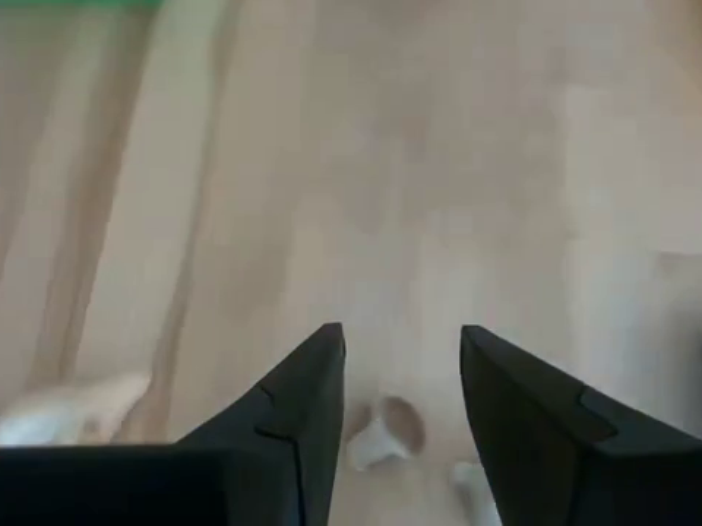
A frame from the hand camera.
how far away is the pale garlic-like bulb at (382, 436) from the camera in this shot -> Roughly 21.0 centimeters
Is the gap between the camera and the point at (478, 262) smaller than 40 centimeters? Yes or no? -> Yes
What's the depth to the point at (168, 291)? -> Roughly 22.8 centimeters
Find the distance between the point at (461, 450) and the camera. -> Roughly 20.9 centimeters
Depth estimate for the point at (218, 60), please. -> Roughly 26.7 centimeters
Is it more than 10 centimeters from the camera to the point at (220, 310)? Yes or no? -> Yes
